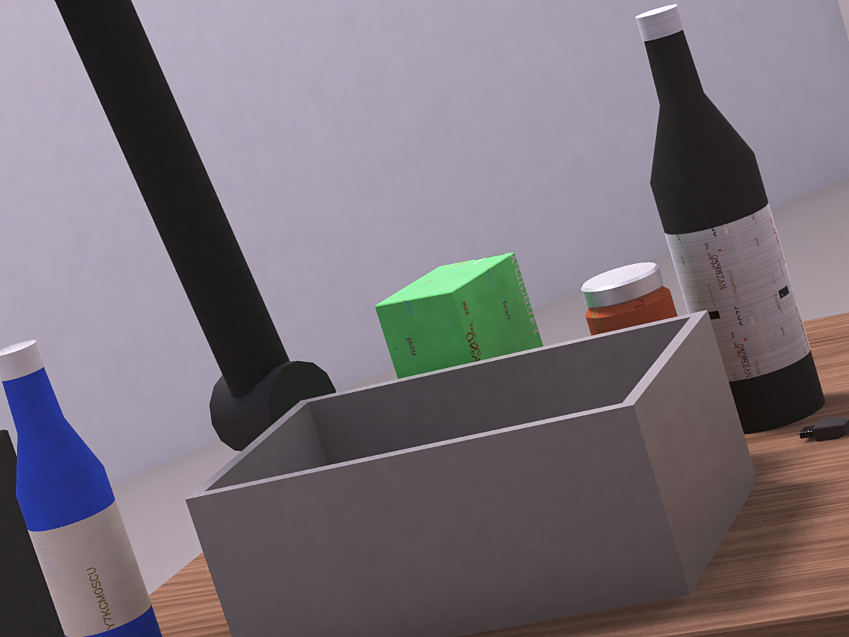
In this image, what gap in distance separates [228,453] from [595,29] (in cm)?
130.4

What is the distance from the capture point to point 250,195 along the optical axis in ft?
17.456

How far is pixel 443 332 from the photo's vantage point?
174.6 cm

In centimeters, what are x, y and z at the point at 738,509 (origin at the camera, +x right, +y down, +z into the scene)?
(20.1, 12.2, 163.4)

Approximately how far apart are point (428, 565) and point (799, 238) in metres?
4.031

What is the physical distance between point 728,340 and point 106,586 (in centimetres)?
46.5

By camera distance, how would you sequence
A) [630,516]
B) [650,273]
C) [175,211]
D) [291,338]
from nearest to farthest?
[630,516] → [650,273] → [175,211] → [291,338]

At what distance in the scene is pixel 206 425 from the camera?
529.5 cm

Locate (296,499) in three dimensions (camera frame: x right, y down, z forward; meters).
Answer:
(-0.079, 0.111, 1.572)

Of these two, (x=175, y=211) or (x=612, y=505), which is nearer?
(x=612, y=505)

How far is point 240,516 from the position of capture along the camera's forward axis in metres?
1.587

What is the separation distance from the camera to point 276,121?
17.524 ft

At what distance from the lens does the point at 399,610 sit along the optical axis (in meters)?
1.571

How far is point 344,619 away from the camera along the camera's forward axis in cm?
158.5

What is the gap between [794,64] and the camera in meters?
5.922

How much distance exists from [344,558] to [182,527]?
123.72 inches

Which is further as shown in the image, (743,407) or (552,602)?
(743,407)
